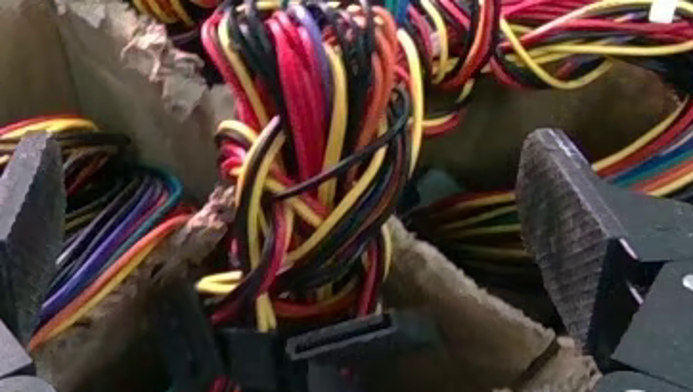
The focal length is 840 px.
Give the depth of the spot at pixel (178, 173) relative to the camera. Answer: 22.8 centimetres.
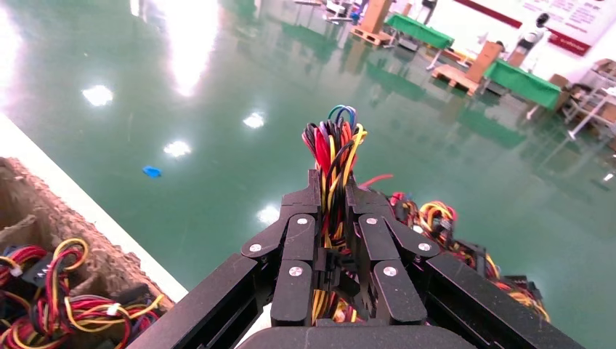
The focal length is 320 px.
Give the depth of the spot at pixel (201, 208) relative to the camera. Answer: 159.2 centimetres.
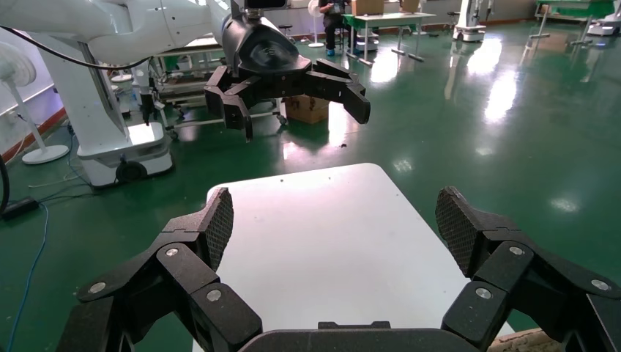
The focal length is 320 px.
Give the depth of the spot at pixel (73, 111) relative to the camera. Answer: 123.9 centimetres.
